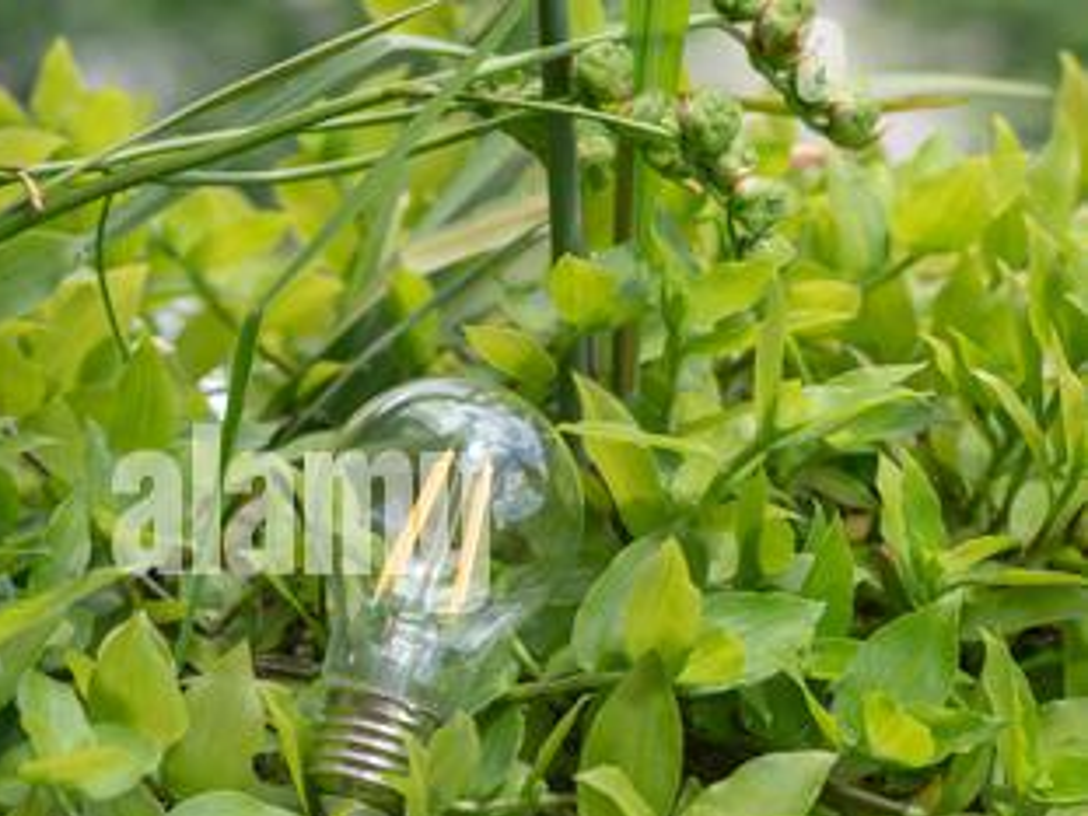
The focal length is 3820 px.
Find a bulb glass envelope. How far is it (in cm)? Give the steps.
Location: (435, 562)
Endpoints: (351, 786), (495, 390)
Span in pixels = √((495 - 351)² + (786 - 390)²) = 421 px
Actual span ≈ 9.6 cm
Distance = focal length · actual span / span in pixels = 3820 · 9.6 / 421 = 87.1 cm
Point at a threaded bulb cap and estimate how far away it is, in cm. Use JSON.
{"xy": [365, 751], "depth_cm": 81.8}
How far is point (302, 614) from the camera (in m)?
0.89
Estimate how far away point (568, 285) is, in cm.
88.0
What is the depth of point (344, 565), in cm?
85.6
